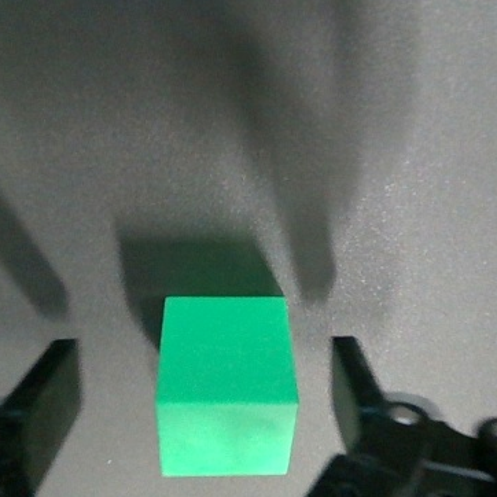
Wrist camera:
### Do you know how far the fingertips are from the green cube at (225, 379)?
0.033 m

